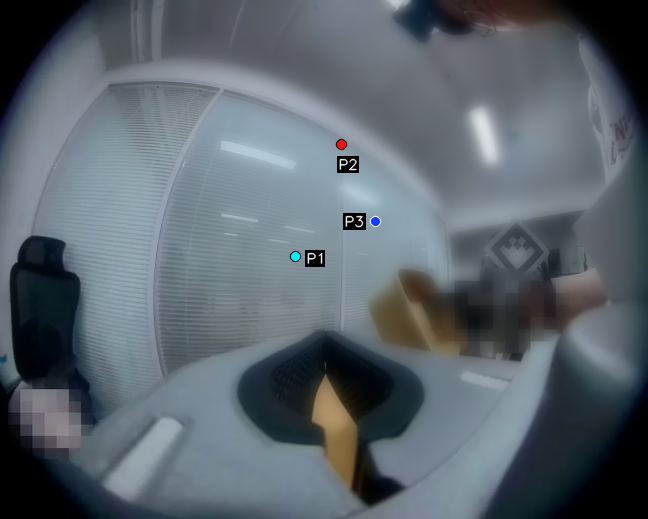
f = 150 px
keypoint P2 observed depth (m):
1.24
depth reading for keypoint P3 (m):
1.37
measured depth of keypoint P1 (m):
0.91
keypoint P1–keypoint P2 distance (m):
1.16
